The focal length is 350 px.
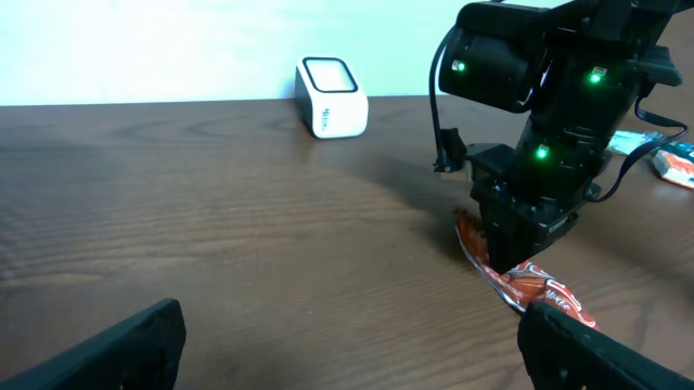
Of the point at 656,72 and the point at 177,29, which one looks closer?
the point at 656,72

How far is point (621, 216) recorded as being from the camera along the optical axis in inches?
18.79

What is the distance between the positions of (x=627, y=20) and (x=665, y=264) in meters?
0.349

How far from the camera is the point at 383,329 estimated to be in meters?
0.283

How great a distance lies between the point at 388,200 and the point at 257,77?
0.332m

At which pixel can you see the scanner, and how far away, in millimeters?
[331,99], 496 millimeters

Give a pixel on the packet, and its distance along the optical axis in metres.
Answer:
[534, 289], 0.322 metres

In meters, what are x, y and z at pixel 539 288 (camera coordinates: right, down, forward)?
(0.174, 0.085, 0.321)

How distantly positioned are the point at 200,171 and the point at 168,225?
0.317 ft

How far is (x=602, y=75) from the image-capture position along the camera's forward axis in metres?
0.213

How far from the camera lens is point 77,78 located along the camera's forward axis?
1.612 feet

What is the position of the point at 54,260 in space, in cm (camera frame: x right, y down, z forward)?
(-24.2, 5.3, 28.6)

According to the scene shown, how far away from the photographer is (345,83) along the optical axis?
0.530 m

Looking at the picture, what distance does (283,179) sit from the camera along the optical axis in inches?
16.92

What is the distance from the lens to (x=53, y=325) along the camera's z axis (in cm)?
24.4

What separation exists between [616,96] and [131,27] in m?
0.565

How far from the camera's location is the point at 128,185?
0.376 meters

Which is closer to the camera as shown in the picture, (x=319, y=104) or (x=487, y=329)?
(x=487, y=329)
